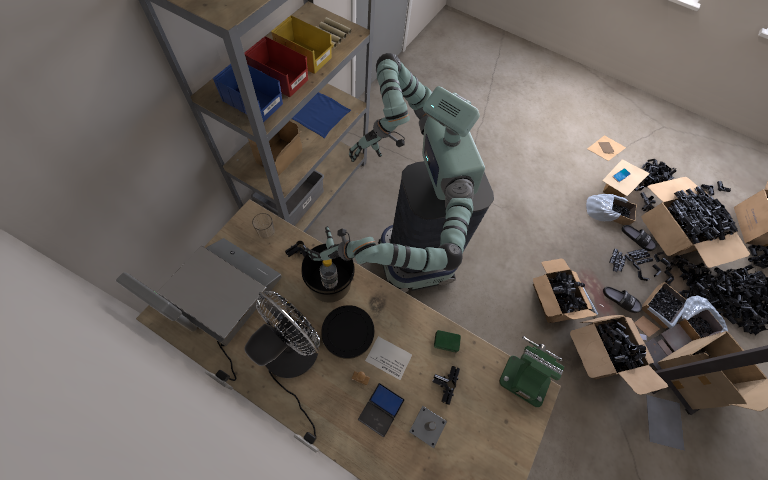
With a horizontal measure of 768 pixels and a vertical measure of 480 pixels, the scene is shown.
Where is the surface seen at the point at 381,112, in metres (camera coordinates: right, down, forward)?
(-0.021, -1.063, 3.272)

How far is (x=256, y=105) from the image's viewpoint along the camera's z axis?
4.985 ft

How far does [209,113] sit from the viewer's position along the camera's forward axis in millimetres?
1735

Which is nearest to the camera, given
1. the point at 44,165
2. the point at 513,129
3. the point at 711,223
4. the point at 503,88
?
the point at 44,165

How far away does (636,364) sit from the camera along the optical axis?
224.2 cm

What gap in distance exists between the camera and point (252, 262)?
1564 mm

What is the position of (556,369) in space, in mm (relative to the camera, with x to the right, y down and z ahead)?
(613, 460, 1394)

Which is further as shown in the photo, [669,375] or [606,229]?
[606,229]

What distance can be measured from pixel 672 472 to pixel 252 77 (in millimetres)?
3021

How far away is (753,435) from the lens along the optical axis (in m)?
2.321

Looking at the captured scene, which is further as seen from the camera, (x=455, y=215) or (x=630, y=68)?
(x=630, y=68)

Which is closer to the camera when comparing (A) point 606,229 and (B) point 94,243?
(B) point 94,243

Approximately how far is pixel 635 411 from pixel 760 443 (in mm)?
736

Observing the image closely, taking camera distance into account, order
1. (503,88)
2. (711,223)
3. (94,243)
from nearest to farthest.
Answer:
1. (94,243)
2. (711,223)
3. (503,88)

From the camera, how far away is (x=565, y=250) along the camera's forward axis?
2800 millimetres

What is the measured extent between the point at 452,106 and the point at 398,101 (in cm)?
20.4

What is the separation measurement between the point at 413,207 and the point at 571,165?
2000 mm

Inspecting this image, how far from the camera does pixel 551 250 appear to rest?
279.1cm

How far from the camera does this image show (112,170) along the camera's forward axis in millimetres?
1603

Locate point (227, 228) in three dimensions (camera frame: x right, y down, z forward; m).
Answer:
(-0.672, -0.049, 1.685)

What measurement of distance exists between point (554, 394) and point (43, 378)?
61.28 inches

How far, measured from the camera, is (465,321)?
2507mm

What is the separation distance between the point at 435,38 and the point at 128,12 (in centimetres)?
300.2
